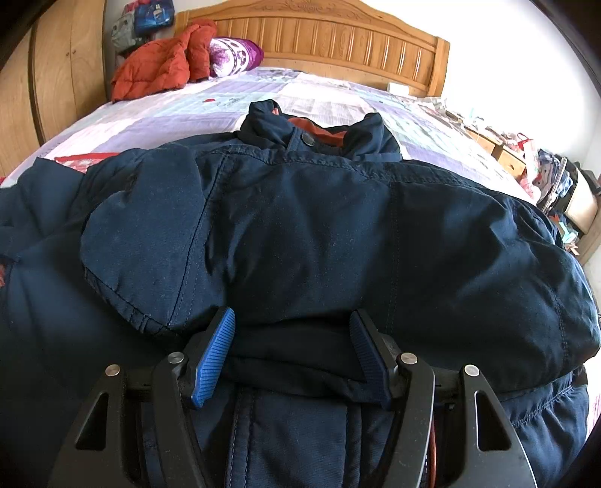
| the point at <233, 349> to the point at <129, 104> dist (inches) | 38.6 |
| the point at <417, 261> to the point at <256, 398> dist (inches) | 4.3 |
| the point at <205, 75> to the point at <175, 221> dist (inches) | 42.7 |
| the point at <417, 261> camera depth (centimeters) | 11.1 |
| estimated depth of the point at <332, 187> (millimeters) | 125 |
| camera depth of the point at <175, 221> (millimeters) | 110 |
